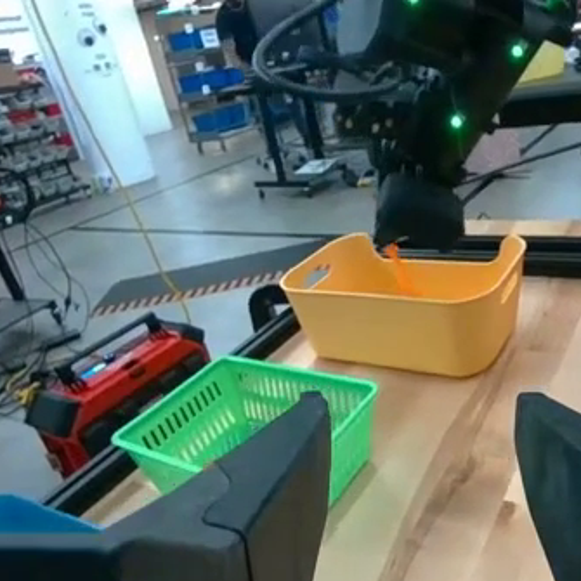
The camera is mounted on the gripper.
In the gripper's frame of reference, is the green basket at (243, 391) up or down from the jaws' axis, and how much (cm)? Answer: 15.3 cm down
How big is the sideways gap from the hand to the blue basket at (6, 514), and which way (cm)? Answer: 22.2 cm to the left
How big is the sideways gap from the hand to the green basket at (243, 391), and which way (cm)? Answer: 11.5 cm to the left
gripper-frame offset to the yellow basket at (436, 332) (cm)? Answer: 3.7 cm to the right / 10.4 cm down / 31.0 cm forward
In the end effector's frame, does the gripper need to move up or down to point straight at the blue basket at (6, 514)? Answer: down
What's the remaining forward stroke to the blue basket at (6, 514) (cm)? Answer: 16.4 cm
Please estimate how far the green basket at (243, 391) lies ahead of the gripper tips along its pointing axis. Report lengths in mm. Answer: 304 mm
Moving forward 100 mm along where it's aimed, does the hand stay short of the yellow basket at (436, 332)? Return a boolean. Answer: true
